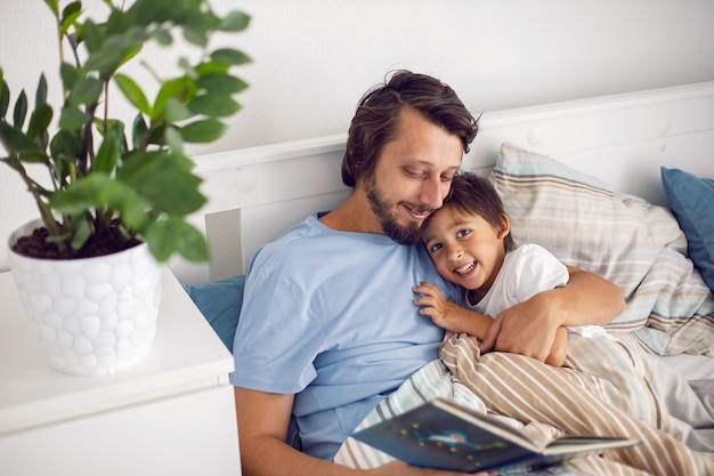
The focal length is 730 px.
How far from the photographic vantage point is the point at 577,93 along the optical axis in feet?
6.79

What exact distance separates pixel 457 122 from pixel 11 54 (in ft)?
2.82

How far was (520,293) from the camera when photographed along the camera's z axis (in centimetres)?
154

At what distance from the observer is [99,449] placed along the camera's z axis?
1.02 meters

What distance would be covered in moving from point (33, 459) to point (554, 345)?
37.0 inches

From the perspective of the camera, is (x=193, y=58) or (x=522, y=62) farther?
(x=522, y=62)

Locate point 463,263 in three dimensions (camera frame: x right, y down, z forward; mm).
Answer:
(220, 52, 1518)

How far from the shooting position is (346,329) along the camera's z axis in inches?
54.5

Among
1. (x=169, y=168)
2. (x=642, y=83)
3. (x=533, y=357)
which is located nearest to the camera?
(x=169, y=168)

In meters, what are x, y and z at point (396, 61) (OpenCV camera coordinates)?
(0.09, -0.43, 1.77)

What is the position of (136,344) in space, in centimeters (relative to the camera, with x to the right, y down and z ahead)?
(-31, 15, 102)

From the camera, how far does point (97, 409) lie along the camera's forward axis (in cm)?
101

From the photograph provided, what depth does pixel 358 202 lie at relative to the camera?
1.54m

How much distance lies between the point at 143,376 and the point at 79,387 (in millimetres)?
84

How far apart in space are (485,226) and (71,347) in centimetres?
90

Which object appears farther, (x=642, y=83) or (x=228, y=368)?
(x=642, y=83)

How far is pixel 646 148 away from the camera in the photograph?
209 centimetres

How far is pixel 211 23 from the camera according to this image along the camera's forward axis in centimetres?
83

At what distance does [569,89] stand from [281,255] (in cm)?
109

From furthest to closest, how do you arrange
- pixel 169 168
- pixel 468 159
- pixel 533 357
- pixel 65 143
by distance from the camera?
pixel 468 159 → pixel 533 357 → pixel 65 143 → pixel 169 168

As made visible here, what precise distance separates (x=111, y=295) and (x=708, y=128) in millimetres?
1878

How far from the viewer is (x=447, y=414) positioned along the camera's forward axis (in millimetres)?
949

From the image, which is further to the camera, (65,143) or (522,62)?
(522,62)
